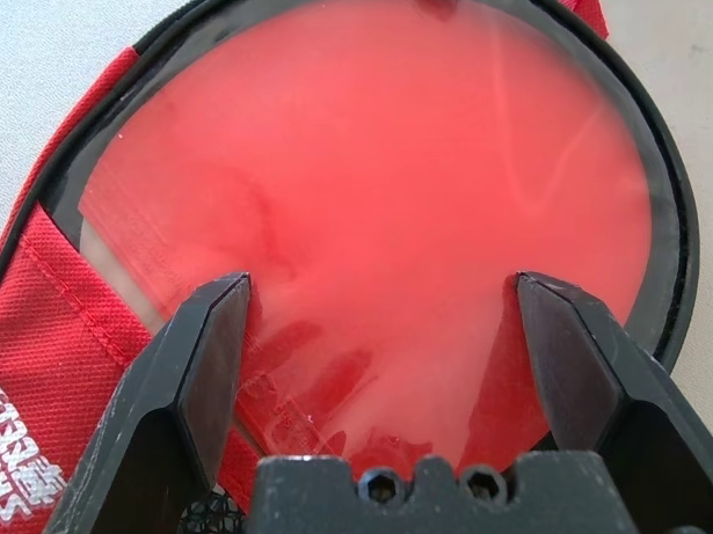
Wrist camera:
[request] From the camera, how far is the ping-pong paddle at x=387, y=182 (centimetres)? No need to be exact. Say it as you would aloud.
[reply] thirteen centimetres
[request] How much distance separates the camera from the spot at x=489, y=424 (centimetres)? No need to be exact. Say it as you would aloud.
[reply] twelve centimetres
[request] Between the spot at x=252, y=7 and the spot at x=37, y=273, what's closest to the camera?
[reply] the spot at x=37, y=273
[request] Measure how far the spot at x=489, y=424 and the ping-pong paddle at x=387, y=182 are from each other. Use centimetres. No need to be exact. Say it as you would aloud.
[reply] seven centimetres
[request] Tell me how far into the scene the spot at x=333, y=390 sits, measured from the camera. Use centimetres. No need to be exact. Say it as you would aloud.
[reply] twelve centimetres
[request] Let me know the depth of the spot at x=383, y=443. Use centimetres. No need to be exact. Say it as you would aloud.
[reply] twelve centimetres
[request] From the viewpoint of this shot, is the spot at x=190, y=79 under 9.9 centimetres away?
[reply] nope
[request] The spot at x=37, y=273 and the spot at x=252, y=7: distance (centimetres)? No need to be exact. Say it as you would aloud.
[reply] ten centimetres
